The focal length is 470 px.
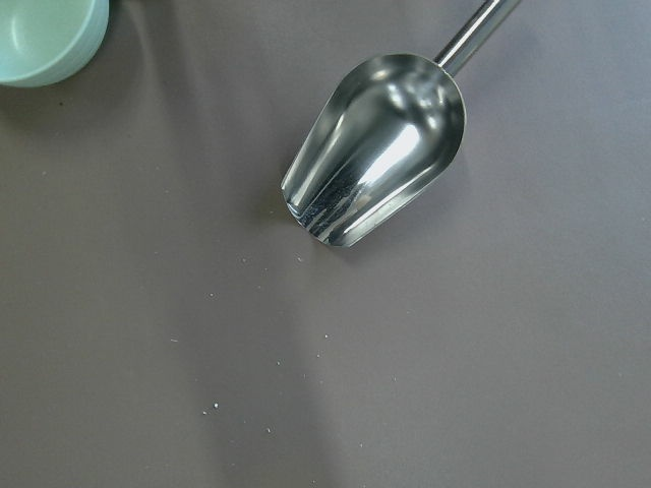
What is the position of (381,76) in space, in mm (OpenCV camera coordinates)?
(39, -118, 333)

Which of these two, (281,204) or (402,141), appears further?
(281,204)

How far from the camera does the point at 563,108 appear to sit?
1.160 feet

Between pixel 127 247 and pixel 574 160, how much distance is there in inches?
13.89

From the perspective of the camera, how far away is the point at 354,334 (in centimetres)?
36.2

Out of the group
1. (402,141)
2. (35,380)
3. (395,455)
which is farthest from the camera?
(35,380)

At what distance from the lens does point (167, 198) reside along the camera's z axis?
14.84 inches

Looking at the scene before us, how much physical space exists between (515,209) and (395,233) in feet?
0.300

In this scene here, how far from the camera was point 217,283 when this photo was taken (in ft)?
1.220

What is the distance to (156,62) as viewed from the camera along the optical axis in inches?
14.99

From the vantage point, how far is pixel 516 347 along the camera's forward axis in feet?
1.156

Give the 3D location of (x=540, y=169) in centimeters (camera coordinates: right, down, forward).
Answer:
(16.1, -5.5, 35.4)

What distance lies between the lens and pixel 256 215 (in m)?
0.371

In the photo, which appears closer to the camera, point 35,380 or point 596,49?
point 596,49

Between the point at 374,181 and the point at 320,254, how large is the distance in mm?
72

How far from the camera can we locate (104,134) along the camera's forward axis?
38.3 cm

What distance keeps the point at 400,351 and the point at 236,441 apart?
14.6 cm

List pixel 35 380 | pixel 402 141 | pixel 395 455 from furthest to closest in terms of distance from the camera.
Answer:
pixel 35 380, pixel 395 455, pixel 402 141

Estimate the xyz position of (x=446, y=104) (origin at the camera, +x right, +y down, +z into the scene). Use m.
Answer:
(0.083, -0.097, 0.329)

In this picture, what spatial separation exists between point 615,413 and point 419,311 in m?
0.161

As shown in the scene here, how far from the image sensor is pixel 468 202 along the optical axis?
358mm

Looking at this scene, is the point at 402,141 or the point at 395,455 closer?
the point at 402,141

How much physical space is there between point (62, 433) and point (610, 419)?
0.425 m
